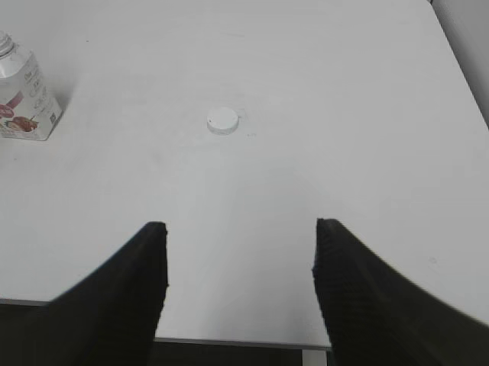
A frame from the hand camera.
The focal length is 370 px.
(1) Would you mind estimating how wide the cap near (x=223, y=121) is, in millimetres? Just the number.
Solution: 39
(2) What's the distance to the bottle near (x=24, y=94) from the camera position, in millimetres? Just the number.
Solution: 395
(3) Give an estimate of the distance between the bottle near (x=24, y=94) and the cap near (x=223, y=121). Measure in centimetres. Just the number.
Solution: 21.4
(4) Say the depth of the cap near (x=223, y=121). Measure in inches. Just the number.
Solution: 18.0
